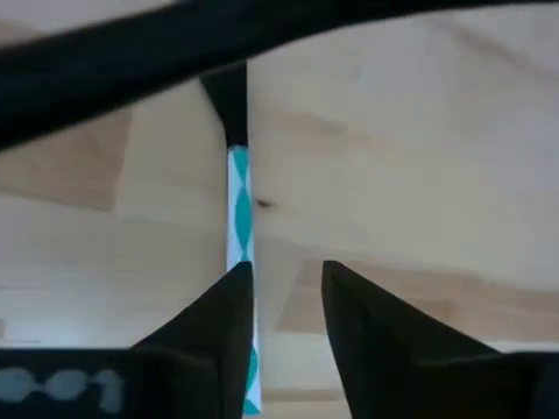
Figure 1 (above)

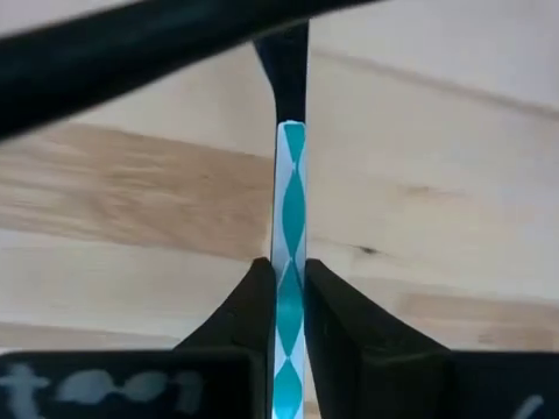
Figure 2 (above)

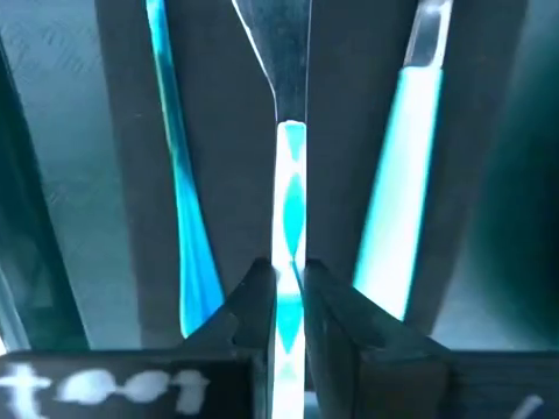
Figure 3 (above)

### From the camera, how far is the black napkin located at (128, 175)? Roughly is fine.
133 mm.

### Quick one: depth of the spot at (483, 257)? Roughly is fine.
152 mm.

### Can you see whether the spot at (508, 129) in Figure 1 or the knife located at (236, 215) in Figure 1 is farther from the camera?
The spot at (508, 129) in Figure 1.

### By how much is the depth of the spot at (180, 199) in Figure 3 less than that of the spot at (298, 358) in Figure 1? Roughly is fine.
42 mm.

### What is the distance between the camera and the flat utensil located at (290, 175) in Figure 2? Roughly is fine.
107 mm.

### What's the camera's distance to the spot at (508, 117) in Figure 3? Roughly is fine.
128 mm.

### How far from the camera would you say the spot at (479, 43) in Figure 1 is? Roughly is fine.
141 mm.

